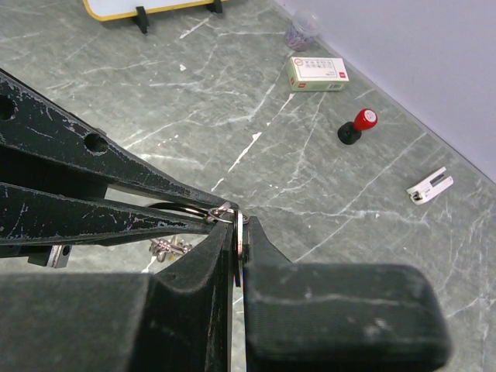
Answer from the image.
From the camera's view, which way should the flat silvery key at (239,239) be slid if it is meant to get closer to the red-topped black knob at (356,126) sideways: right or left? -> right
In a horizontally mirrored copy of this shot, the red-topped black knob at (356,126) sits on which side of the flat silvery key at (239,239), left or right? -> left
If the gripper is at the image centre, which way, right or left, must it move in the image to reach the white clip at (430,186)? -> right
If the flat silvery key at (239,239) were picked up and set down right beside the red-topped black knob at (356,126), would it have moved mostly toward the camera or away from the camera? -> away from the camera
If the white clip at (430,186) had to be moved to sit on the centre marker, should it go right or left? -> left
